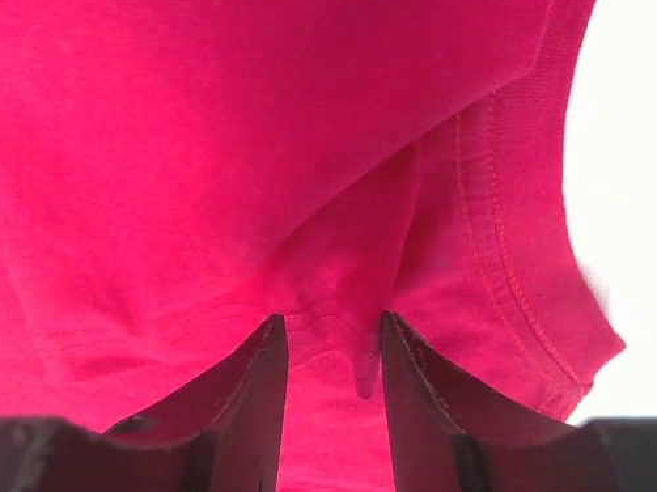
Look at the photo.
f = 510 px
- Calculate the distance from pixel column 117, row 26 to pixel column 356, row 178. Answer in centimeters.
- The Euclidean distance from pixel column 117, row 26 to pixel column 356, row 178 measures 7.7 centimeters.
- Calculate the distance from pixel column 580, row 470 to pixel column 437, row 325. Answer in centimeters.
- The Euclidean distance from pixel column 580, row 470 to pixel column 437, row 325 measures 13.8 centimeters.
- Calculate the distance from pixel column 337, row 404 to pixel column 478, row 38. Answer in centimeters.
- The Euclidean distance from pixel column 337, row 404 to pixel column 478, row 38 measures 14.2 centimeters.
